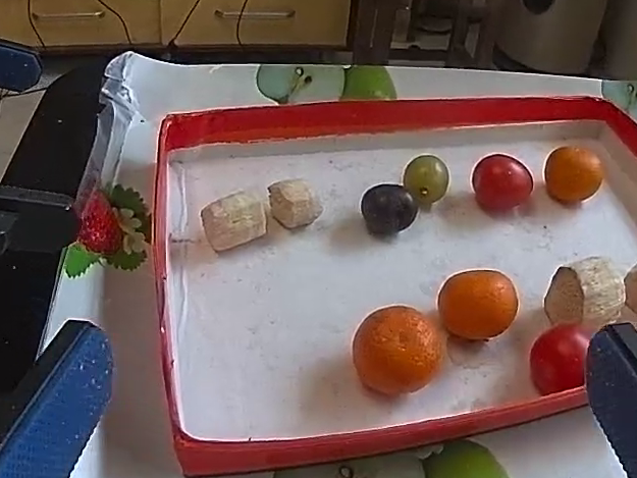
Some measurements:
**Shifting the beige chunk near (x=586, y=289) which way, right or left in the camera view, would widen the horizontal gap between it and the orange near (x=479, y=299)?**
Right

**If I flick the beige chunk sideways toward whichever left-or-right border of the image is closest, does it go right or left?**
Right

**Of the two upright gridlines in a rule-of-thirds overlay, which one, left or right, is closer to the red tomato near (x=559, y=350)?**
Right

